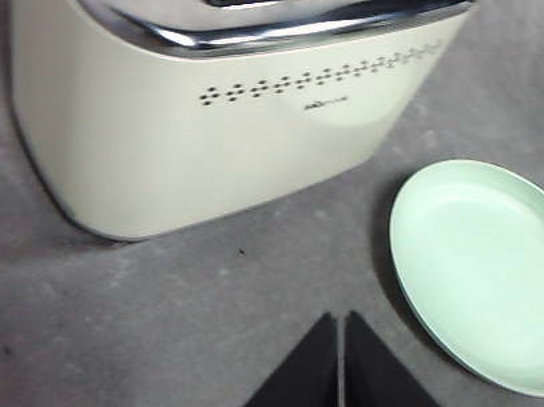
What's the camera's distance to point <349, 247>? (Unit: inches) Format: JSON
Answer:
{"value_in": 17.8}
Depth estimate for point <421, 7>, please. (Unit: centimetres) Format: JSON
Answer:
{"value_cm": 32.6}
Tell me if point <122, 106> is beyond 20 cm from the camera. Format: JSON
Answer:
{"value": true}
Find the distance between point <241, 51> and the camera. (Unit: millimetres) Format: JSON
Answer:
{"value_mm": 271}
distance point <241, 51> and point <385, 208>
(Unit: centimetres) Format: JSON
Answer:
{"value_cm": 24.9}
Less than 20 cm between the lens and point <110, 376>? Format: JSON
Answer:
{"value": false}
